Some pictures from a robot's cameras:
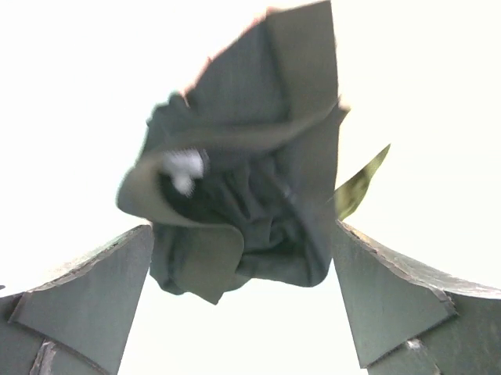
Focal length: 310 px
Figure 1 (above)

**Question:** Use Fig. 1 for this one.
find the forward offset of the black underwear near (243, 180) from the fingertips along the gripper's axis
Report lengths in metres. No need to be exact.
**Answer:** 0.09 m.

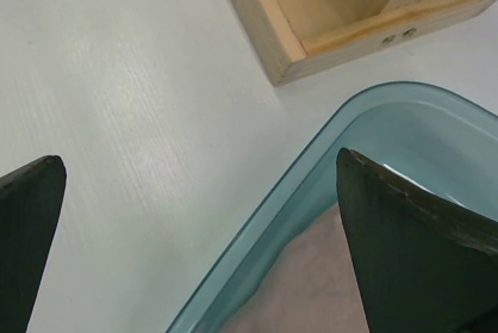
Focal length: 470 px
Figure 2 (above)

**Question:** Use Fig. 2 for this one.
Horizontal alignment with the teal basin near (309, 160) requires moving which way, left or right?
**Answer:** Right.

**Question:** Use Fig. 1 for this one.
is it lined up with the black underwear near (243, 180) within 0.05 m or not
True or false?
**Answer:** False.

